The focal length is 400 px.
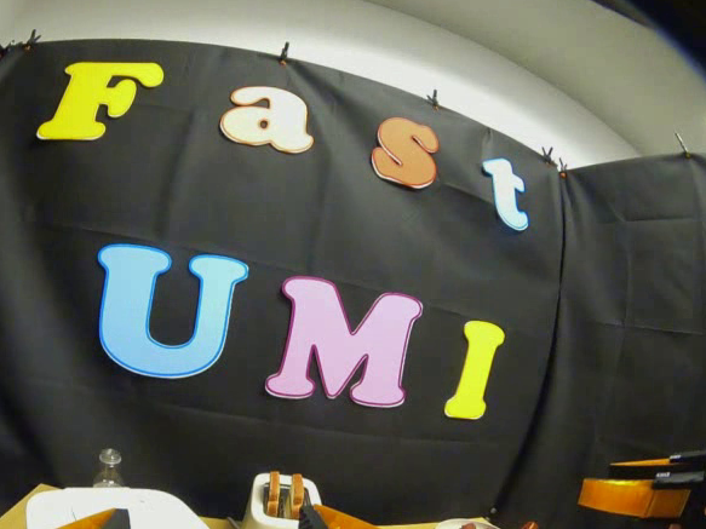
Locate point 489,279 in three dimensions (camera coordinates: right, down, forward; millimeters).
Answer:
(392, 28, 1054)

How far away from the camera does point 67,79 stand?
28.92 inches

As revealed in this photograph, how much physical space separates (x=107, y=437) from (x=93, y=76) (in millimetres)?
1060

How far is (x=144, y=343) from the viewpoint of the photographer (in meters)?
0.708

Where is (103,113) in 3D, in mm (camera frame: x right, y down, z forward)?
(-559, -470, 760)

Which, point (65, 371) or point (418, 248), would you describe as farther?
point (418, 248)

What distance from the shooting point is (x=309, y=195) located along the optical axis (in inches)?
36.02

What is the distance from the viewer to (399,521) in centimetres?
85.6

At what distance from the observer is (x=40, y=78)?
0.705 meters

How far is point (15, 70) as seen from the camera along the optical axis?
0.675 m

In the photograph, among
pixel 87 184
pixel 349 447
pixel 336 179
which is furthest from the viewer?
pixel 336 179

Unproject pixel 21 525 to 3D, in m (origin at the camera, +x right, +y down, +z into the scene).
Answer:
(-0.576, 0.548, 0.353)

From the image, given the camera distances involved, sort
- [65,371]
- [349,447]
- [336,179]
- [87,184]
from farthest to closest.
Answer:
[336,179] → [349,447] → [87,184] → [65,371]

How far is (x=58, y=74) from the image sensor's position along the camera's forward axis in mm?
727

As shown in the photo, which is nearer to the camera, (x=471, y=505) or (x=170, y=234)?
(x=170, y=234)

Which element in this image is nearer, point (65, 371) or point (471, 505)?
point (65, 371)

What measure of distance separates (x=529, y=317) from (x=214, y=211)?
3.036ft

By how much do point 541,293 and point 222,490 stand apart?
3.568 feet

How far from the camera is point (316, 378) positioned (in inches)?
33.16

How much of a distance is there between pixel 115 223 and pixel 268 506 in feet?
2.377

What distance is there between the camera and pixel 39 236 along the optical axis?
0.650m

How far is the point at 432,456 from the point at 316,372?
434mm

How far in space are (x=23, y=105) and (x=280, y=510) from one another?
4.021 feet
